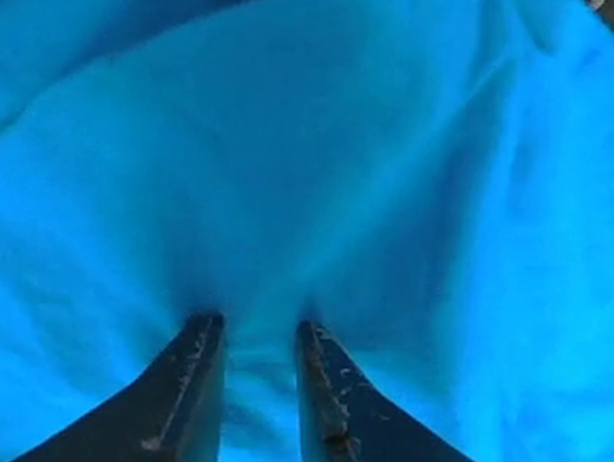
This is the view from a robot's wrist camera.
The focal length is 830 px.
Compute the depth of the surface at <272, 92> in camera coordinates. Round it. Depth: 12 centimetres.
Let me know the depth of the surface at <204, 397>. Round it. It's about 12 centimetres away.
Next, the distance between the surface at <204, 397> and the surface at <214, 234>. Round it. About 3 centimetres.
Compute the depth of the surface at <102, 5> in camera coordinates. Round it. Estimated at 12 centimetres.
distance from camera to the surface at <172, 183>? Round it. About 13 centimetres from the camera.
Checking: how far is the surface at <479, 316> from my camera right now? Round it. I'd say 15 centimetres.
